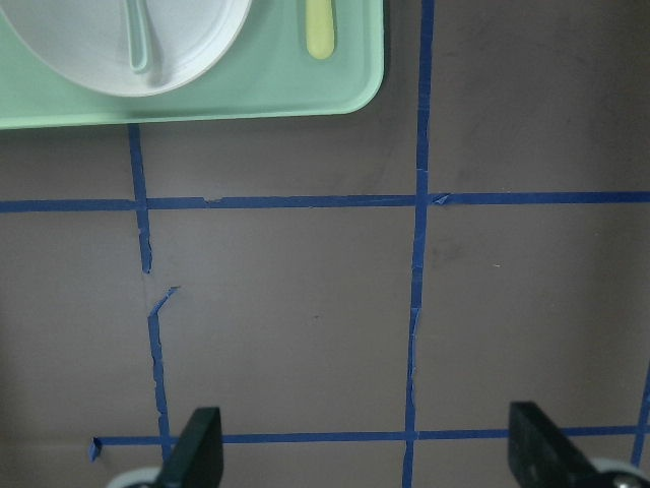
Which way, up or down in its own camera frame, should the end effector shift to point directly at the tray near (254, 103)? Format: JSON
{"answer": "up"}

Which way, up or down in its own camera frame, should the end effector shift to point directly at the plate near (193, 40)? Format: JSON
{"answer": "up"}

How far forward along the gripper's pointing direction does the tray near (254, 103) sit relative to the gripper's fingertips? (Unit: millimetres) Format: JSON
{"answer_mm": 242}

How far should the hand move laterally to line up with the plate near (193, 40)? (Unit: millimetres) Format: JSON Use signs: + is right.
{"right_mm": -119}

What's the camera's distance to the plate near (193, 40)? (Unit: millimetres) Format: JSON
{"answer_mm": 369}

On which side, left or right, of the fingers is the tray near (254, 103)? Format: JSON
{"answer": "left"}

